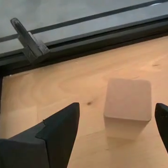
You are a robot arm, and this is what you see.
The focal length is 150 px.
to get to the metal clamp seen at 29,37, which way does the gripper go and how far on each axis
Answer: 98mm to the left / 47mm up / 90mm forward
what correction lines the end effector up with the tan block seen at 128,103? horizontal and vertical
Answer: 7mm to the right / 10mm up
